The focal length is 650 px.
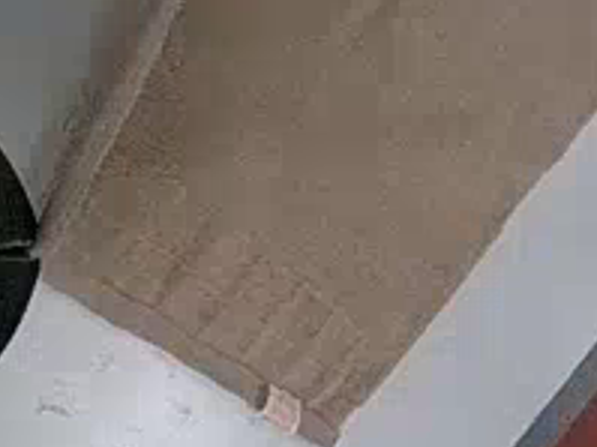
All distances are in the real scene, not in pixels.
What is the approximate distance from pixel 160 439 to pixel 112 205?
0.432ft

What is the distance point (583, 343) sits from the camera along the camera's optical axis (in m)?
0.497

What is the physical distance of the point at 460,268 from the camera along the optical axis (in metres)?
0.406

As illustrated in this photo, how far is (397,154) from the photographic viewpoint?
1.171ft

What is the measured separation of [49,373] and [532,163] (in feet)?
0.992

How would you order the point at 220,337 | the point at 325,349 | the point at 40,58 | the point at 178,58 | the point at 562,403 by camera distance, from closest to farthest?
the point at 40,58
the point at 178,58
the point at 220,337
the point at 325,349
the point at 562,403

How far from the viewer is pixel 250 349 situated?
1.139 feet

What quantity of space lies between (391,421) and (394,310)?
8.1cm

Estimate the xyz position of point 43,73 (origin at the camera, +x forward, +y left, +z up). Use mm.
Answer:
(257, 103, 60)

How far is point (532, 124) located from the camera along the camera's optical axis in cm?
39.9

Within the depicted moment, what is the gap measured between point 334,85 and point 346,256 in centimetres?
9.3

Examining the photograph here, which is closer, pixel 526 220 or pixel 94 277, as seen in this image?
pixel 94 277

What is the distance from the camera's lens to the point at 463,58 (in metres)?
0.359

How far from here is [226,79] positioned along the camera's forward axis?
0.296 metres

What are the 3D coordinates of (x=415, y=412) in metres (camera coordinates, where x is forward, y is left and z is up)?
(0.428, -0.076, -0.124)

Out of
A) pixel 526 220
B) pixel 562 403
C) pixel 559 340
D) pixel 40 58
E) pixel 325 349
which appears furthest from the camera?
pixel 562 403

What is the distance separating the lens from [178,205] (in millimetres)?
302

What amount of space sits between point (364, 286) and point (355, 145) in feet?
0.271

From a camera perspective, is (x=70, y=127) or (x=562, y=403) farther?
(x=562, y=403)

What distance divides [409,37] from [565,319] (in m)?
0.253

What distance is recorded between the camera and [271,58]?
0.304 meters

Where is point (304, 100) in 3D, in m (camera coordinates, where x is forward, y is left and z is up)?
(0.320, -0.002, 0.059)

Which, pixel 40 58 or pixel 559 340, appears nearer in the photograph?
pixel 40 58
